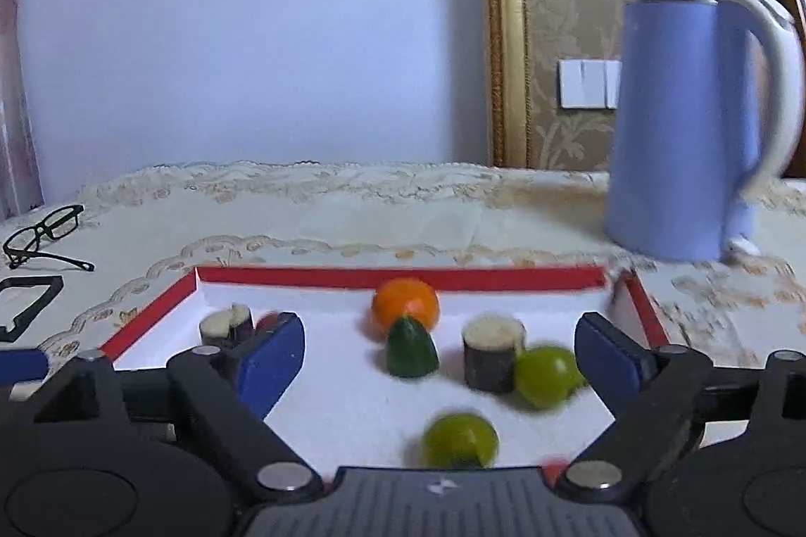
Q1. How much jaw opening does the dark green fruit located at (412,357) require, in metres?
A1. 0.028 metres

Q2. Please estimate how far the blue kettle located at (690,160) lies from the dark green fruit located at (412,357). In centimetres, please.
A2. 27.9 centimetres

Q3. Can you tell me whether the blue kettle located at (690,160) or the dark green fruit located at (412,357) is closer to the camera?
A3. the dark green fruit

